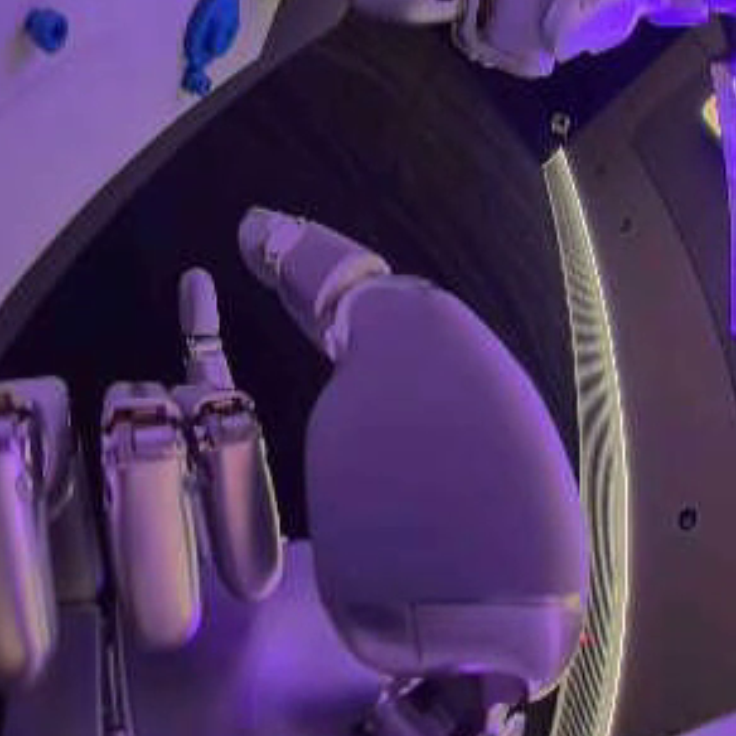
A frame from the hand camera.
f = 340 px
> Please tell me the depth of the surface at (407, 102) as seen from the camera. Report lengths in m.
Around 1.357 metres.
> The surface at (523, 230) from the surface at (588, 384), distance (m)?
They're about 0.698 metres apart.
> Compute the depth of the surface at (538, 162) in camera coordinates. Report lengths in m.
I'd estimate 2.381 metres.
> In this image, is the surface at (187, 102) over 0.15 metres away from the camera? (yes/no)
Yes
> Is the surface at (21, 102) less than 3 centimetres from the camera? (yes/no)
No
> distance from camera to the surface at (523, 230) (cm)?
Maybe 167.9 centimetres.
